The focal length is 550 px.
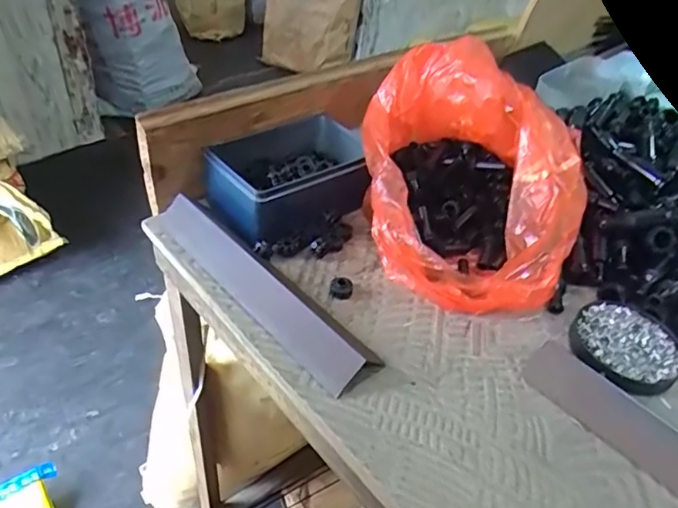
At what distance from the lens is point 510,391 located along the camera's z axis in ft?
1.344

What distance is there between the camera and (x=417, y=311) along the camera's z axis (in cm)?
46.2

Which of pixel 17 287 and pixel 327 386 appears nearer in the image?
pixel 327 386

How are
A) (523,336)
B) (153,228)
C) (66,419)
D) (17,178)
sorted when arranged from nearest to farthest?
(523,336)
(153,228)
(66,419)
(17,178)

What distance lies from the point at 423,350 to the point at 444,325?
0.113ft

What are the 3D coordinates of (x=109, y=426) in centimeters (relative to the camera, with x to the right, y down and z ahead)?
(-51.7, 39.0, 123.8)

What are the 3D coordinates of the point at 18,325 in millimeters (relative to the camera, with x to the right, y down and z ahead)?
(-864, 194, 1483)

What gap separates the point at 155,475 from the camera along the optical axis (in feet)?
3.699

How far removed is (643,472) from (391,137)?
358mm

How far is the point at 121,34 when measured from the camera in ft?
7.038

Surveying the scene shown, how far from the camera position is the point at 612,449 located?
0.382 meters

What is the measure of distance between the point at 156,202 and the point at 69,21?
5.828 ft

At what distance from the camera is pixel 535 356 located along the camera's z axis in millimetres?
424

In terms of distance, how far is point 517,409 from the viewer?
39.8 centimetres

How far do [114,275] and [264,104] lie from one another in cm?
133.6

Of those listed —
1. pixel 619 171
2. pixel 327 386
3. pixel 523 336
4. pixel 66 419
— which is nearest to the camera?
pixel 327 386

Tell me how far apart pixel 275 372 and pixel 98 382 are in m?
1.074

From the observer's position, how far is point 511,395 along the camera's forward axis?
1.336 ft

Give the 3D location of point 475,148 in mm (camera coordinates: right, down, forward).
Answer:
(146, -112, 585)

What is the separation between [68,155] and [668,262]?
7.139 feet

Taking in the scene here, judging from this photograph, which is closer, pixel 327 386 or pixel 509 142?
pixel 327 386

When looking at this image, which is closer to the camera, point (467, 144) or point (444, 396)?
point (444, 396)

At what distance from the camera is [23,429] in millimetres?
1236
